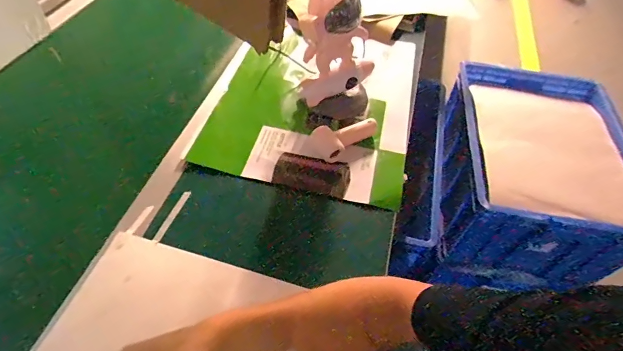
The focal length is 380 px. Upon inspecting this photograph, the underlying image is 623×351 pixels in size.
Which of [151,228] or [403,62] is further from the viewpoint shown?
[403,62]

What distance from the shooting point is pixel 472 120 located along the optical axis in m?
1.186

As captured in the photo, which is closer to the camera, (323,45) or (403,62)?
(323,45)

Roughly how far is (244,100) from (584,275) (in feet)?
3.215

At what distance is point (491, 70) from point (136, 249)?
1.654m

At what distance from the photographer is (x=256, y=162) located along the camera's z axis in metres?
0.670

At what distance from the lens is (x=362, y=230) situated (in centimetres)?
62.4

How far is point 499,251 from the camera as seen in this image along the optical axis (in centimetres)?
105.4

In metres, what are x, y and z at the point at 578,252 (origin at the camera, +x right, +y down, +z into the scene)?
(0.693, 0.201, 0.988)

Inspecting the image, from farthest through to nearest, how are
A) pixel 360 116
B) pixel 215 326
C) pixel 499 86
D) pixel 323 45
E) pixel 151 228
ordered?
1. pixel 499 86
2. pixel 360 116
3. pixel 323 45
4. pixel 151 228
5. pixel 215 326

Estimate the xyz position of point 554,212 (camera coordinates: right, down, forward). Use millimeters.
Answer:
(668, 102, 1043)

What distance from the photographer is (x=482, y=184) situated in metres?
1.001

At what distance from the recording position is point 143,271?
1.702ft

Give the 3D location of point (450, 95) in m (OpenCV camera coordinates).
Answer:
(0.474, -0.274, 1.298)

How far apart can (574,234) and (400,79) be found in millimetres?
591

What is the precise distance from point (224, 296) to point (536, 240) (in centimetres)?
85.9

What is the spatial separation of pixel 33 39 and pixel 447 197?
40.51 inches

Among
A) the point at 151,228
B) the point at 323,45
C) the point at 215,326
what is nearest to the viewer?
the point at 215,326

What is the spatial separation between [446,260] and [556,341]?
2.388 feet

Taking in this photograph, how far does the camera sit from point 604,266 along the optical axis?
38.43 inches

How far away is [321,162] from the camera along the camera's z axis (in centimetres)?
67.4

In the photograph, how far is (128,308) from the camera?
49.0 centimetres

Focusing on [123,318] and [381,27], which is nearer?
[123,318]
